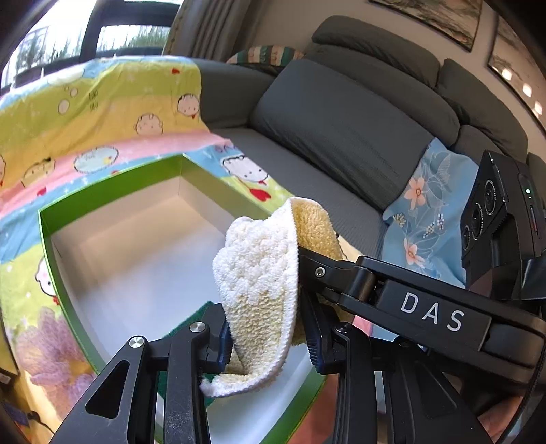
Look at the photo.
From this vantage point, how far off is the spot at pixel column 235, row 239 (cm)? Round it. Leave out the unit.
10
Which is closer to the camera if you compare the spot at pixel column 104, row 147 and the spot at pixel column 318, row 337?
spot at pixel column 318, row 337
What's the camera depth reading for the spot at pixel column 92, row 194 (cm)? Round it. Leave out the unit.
16
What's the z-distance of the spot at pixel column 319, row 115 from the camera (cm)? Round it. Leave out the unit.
56
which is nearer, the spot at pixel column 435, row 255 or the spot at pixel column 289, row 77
spot at pixel column 435, row 255
